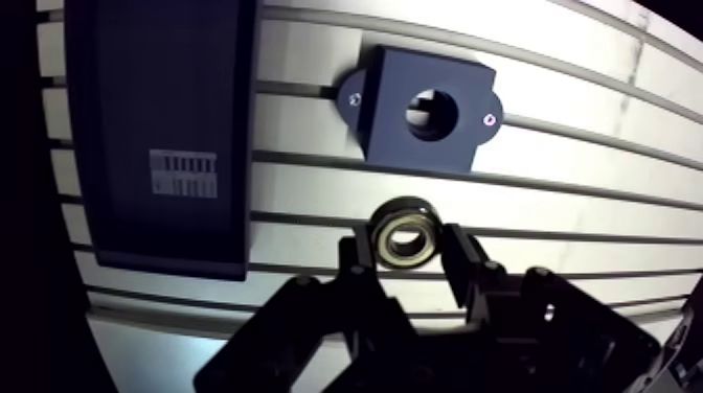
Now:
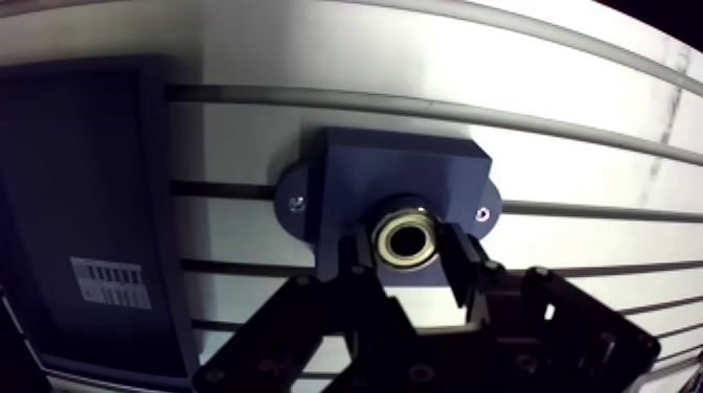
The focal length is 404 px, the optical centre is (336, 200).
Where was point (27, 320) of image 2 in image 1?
[94, 214]
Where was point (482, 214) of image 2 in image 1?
[489, 120]
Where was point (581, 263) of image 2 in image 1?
[569, 179]
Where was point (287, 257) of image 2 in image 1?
[339, 149]
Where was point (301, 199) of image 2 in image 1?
[358, 95]
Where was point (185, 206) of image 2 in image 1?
[263, 102]
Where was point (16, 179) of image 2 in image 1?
[111, 79]
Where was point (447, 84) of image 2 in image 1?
[463, 20]
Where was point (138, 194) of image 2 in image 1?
[227, 90]
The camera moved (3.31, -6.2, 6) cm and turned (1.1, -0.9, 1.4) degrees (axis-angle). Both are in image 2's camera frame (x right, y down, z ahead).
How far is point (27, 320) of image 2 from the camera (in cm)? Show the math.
In image 1: (94, 214)
Lens distortion: too large to triangulate
Estimated depth ≈ 20.5 cm
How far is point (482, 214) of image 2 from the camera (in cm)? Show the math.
In image 1: (489, 120)
Lens distortion: too large to triangulate
Estimated depth ≈ 20.5 cm
